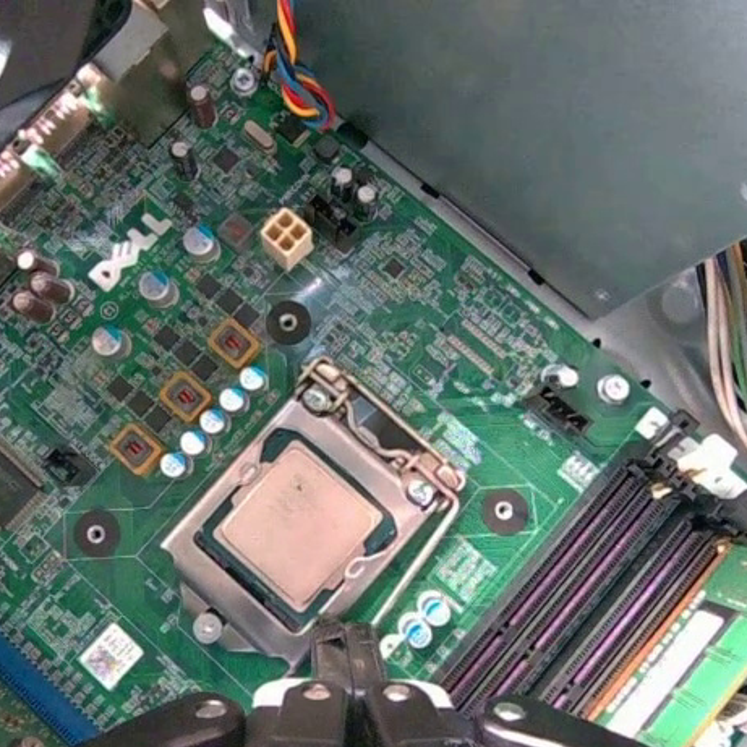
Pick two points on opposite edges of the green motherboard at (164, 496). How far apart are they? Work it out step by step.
Physical size ≈ 16.1 cm
Edge pixels: (31, 660), (411, 196)
Size in the image = √((411 − 31)² + (660 − 196)²) = 600 px
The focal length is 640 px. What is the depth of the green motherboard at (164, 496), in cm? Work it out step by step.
Distance from the camera = focal length × physical size ÷ size in the image = 640 × 16.1 ÷ 600 = 17.2 cm
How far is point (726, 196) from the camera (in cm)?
11.3
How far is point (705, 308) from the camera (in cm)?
16.6
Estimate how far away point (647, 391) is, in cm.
17.1
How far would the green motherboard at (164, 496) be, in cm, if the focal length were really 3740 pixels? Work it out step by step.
Distance from the camera = focal length × physical size ÷ size in the image = 3740 × 16.1 ÷ 600 = 100.4 cm
